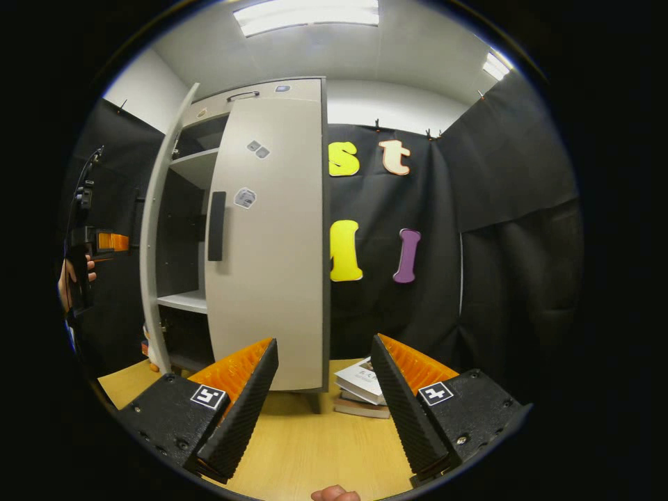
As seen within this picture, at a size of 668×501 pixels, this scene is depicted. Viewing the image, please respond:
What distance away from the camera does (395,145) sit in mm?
963

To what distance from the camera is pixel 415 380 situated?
0.083 metres

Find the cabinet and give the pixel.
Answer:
[289, 87]

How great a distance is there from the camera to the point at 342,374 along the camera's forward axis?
1.410ft

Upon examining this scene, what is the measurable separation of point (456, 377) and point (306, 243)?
325 mm

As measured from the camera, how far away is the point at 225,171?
34.8 centimetres

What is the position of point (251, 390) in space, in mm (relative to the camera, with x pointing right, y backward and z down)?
(-40, -75, 79)

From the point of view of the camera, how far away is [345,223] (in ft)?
2.989

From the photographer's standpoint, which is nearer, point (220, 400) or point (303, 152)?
point (220, 400)

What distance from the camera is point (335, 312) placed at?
2.921 feet

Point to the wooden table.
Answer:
[304, 445]

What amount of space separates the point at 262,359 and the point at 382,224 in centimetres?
88.7

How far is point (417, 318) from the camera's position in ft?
3.044

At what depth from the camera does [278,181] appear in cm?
36.2

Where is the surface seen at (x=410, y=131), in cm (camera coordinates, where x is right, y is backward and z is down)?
(47.9, -98.4, -82.9)

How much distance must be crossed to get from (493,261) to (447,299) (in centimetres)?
34.6

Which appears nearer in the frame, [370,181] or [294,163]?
[294,163]

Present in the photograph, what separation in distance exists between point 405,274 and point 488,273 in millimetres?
427

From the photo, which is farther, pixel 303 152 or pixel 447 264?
pixel 447 264
